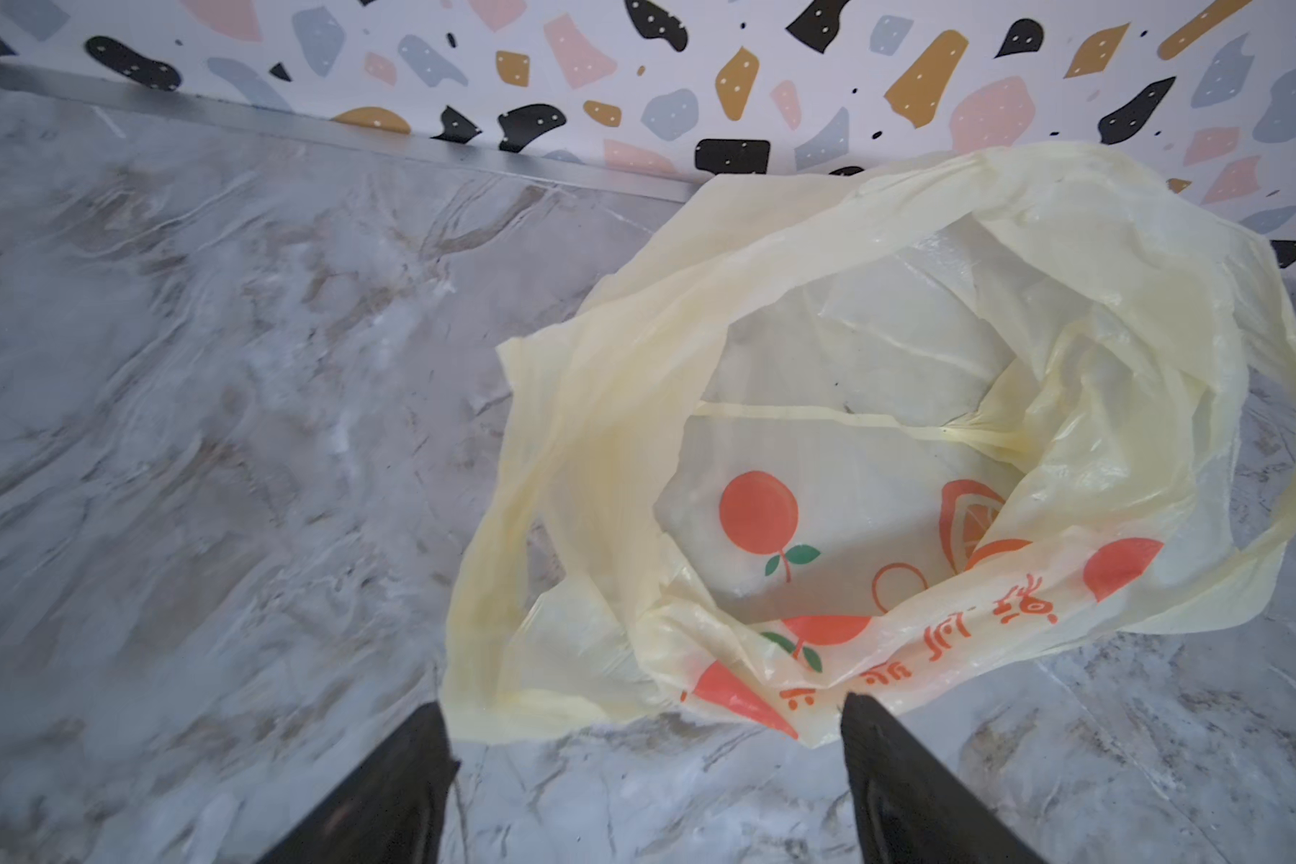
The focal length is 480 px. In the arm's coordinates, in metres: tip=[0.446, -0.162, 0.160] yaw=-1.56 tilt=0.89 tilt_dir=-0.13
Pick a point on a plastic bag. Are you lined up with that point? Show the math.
Plastic bag: pixel (1126, 300)
Where the gripper would land, going straight down: (599, 694)
Error right in the image ≈ 0.239 m
Error up in the image ≈ 0.160 m
Image right, in the arm's axes = (cos(yaw), sin(yaw)) = (cos(-1.56), sin(-1.56)) = (0.011, -1.000)
Image up, in the arm's axes = (-sin(yaw), cos(yaw)) = (1.000, 0.011)
Move = error right * image right + error up * image up = 0.239 * (0.011, -1.000) + 0.160 * (1.000, 0.011) = (0.163, -0.237) m
New position = tip + move = (0.446, -0.162) + (0.163, -0.237) = (0.609, -0.399) m
Length of the move = sqrt(0.163^2 + (-0.237)^2) = 0.288 m
Lined up (within 0.02 m)? 0.288 >= 0.02, so no
